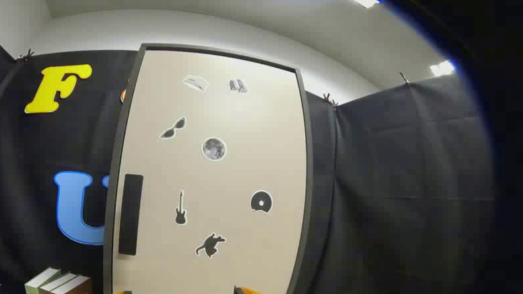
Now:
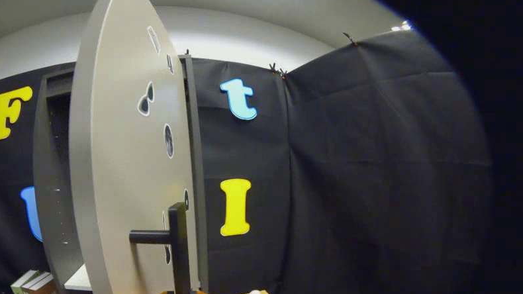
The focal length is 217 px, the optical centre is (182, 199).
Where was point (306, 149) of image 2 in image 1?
[351, 181]
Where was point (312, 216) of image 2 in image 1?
[346, 245]
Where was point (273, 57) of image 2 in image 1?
[324, 87]
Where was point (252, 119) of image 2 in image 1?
hidden
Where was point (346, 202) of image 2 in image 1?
[380, 233]
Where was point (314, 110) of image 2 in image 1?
[363, 144]
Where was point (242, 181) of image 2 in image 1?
hidden
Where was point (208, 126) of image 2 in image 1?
hidden
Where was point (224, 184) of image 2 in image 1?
hidden
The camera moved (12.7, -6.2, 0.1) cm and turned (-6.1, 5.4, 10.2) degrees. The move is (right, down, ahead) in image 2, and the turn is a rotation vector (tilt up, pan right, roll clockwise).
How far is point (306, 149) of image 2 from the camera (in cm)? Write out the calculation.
Same point in image 1: (351, 181)
Lens distortion: too large to triangulate
Depth by eye ≈ 89.4 cm
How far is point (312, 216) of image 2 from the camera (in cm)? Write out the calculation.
Same point in image 1: (346, 245)
Lens distortion: too large to triangulate
Depth by eye ≈ 90.7 cm
